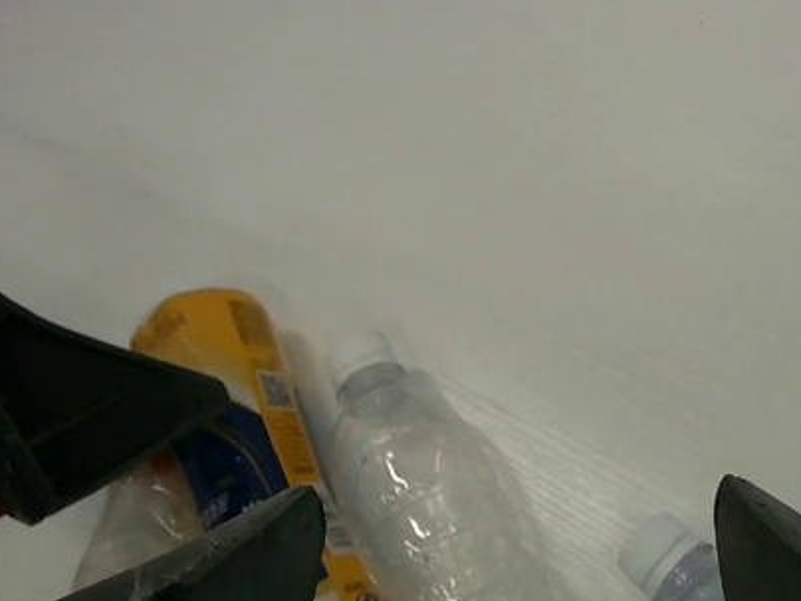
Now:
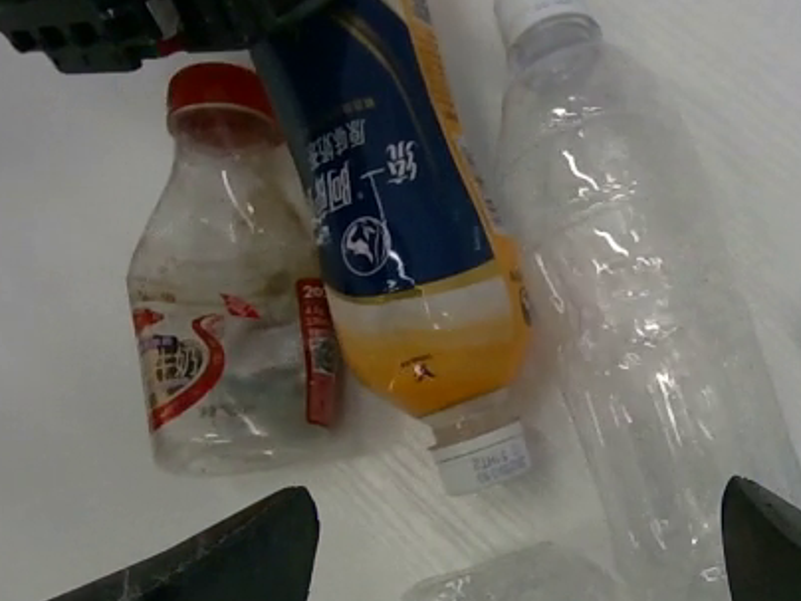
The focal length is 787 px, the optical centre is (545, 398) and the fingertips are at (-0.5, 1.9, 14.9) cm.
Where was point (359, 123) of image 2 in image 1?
[224, 496]
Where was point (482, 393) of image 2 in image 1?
out of view
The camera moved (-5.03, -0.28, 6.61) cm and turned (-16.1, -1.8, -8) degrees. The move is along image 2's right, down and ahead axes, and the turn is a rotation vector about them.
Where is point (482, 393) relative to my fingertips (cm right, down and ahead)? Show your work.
Same point in image 1: out of view, so can't triangulate
Depth: about 23.8 cm
Right of the camera = (x - centre x) * depth / focal length = (482 - 545) * 23.8 / 787 = -1.9 cm
Down from the camera = (y - centre y) * depth / focal length = (393 - 398) * 23.8 / 787 = -0.2 cm
Offset = (right, down, depth) - fingertips = (-1.9, -0.2, 23.8) - (-0.5, 1.9, 14.9) = (-1.4, -2.1, 8.9) cm
Would closing now pinch that exact spot? no
